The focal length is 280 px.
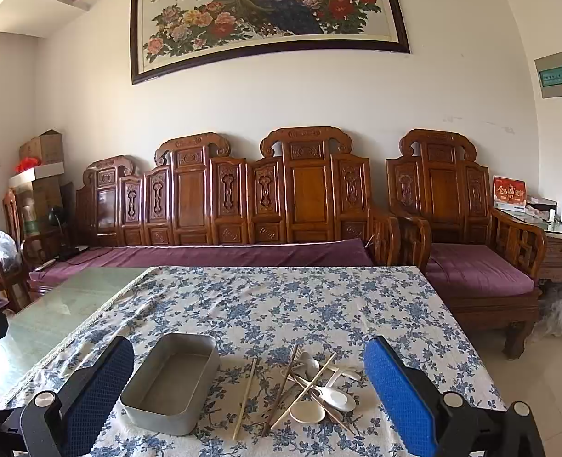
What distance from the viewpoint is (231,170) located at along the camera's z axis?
1639 millimetres

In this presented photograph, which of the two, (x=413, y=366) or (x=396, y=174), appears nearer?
(x=413, y=366)

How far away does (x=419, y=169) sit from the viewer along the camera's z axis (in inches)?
57.98

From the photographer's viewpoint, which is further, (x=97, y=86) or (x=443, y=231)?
(x=97, y=86)

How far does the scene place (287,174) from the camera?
1.59 metres

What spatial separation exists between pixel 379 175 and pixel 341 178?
24.6cm

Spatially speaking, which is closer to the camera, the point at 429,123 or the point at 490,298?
the point at 490,298

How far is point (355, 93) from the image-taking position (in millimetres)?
1488

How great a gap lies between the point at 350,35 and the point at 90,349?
1904 mm

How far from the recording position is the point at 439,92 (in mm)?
1394

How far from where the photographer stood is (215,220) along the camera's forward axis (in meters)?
1.66

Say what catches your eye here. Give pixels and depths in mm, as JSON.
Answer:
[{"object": "bench", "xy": [229, 208], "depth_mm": 1643}, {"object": "metal tray", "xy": [171, 385], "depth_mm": 431}]

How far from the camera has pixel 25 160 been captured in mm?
1511

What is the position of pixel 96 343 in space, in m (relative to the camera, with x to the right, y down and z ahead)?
(-0.446, 0.271, 0.541)

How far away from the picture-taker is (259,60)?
4.950 ft

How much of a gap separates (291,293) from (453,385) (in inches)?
19.55

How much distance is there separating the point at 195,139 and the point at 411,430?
5.845ft

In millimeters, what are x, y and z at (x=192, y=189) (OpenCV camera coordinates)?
(-536, -246, 1674)
